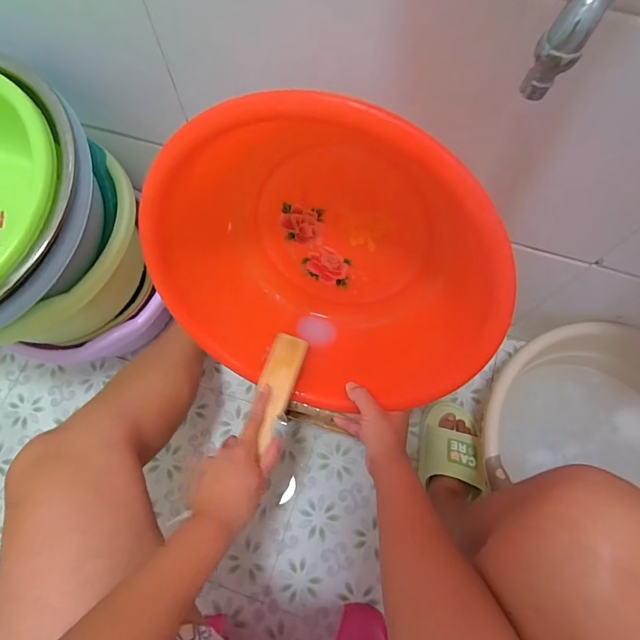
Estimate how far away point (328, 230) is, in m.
0.38
